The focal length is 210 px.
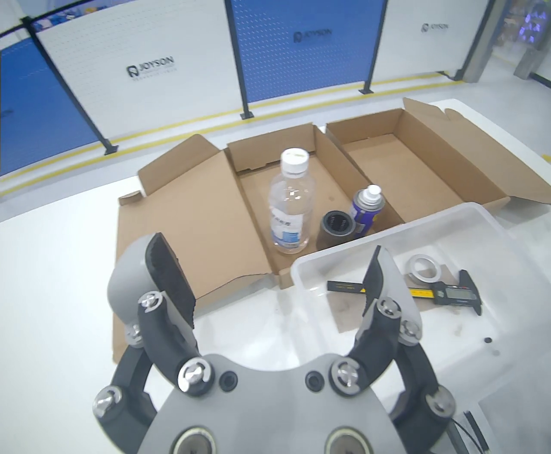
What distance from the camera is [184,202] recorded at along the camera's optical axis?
1.339ft

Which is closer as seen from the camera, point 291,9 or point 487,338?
point 487,338

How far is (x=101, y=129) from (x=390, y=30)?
3.03 metres

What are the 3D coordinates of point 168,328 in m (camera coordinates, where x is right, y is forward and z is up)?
(-0.039, 0.078, -0.036)

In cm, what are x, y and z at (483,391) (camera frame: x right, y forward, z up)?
(20.2, 17.0, -14.8)

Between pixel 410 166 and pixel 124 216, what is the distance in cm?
65.9

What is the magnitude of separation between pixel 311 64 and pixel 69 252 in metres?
2.54

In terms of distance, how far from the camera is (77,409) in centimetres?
26.0

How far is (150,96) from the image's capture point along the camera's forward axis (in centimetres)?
184.8

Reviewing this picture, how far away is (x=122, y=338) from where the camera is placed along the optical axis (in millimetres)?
305

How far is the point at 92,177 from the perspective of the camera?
1.89 m

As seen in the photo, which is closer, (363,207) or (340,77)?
(363,207)

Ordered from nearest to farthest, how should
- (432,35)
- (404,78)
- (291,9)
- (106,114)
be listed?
1. (291,9)
2. (106,114)
3. (432,35)
4. (404,78)

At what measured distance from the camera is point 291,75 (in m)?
2.06

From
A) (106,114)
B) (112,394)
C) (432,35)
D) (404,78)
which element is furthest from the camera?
(404,78)

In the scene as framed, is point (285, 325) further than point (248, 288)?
No

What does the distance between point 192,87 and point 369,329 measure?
244.7 cm

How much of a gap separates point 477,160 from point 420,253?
243mm

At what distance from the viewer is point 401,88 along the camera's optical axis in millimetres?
2264

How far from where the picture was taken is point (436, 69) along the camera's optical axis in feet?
7.63

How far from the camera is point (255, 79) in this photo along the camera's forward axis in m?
2.00

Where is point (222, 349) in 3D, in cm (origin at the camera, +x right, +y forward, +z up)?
(-6.9, 29.6, -16.6)

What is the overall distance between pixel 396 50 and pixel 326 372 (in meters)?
3.15
